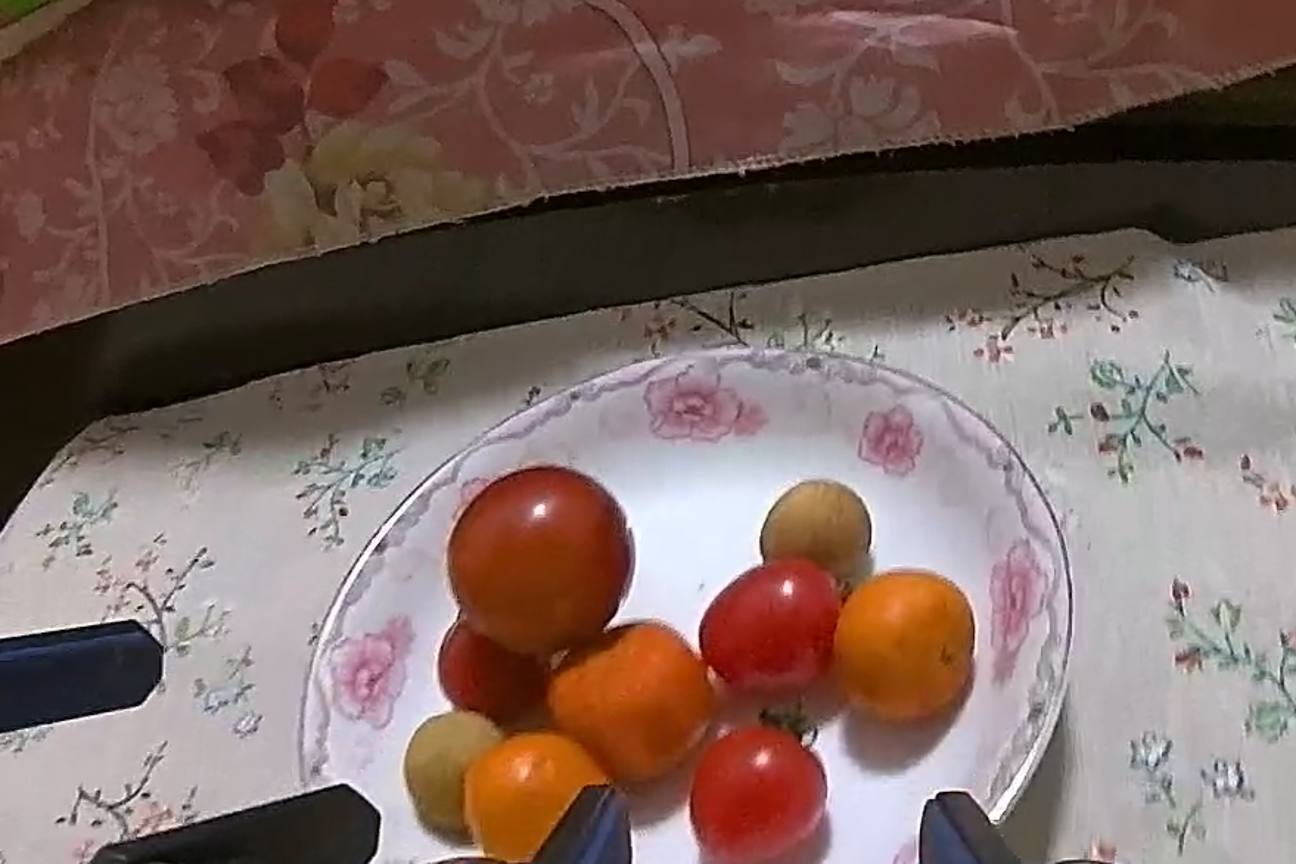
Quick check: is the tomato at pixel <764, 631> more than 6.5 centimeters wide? No
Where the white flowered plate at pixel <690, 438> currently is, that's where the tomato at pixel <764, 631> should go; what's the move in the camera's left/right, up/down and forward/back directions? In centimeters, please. Left 2.0 centimeters; up 4.8 centimeters; forward 6.2 centimeters
